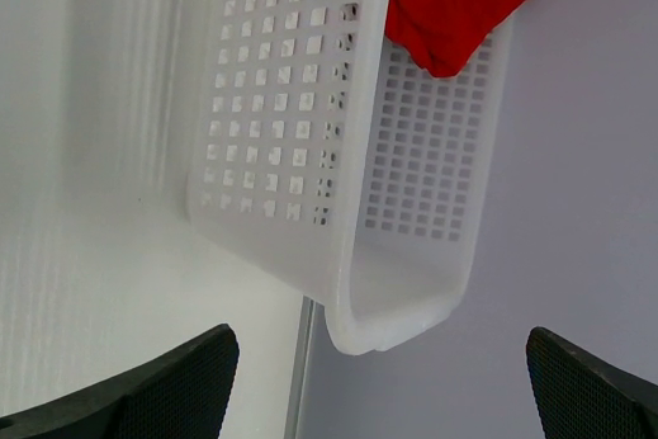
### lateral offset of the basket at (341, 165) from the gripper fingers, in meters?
Left: 0.013m.

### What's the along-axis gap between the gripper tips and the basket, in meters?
Approx. 0.054m.

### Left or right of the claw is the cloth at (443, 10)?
Right.

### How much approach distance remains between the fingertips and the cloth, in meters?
Approx. 0.284m.

